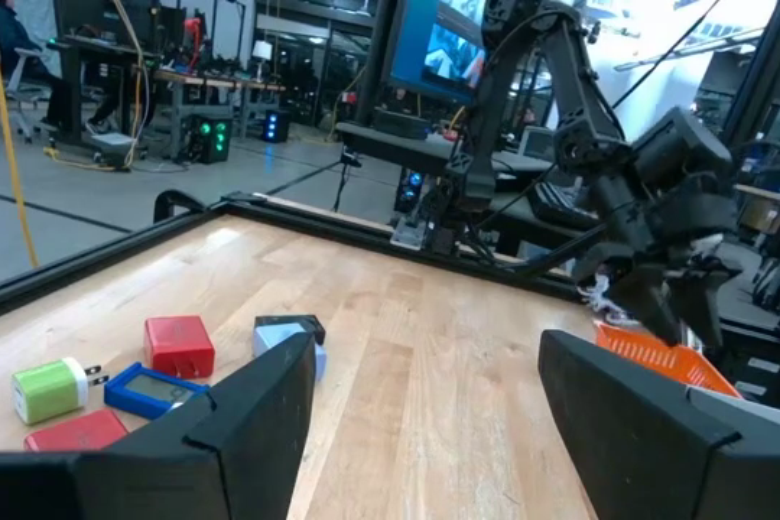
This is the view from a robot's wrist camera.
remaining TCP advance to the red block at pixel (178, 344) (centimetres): 22.5
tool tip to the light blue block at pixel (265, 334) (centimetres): 32.1
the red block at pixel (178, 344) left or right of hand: left
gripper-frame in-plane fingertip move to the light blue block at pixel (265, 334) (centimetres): left: 11.3, down: 14.0
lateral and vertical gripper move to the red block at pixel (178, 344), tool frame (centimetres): left: 17.1, down: 12.8
